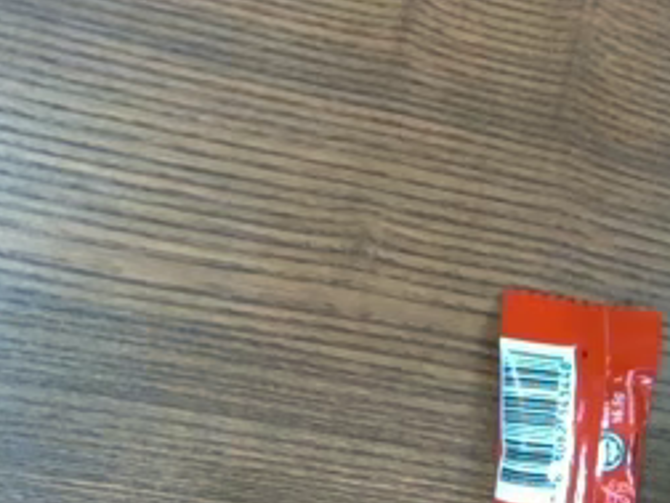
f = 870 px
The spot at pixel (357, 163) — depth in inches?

7

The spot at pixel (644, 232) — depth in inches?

7

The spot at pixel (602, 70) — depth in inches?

7

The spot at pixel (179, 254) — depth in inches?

7

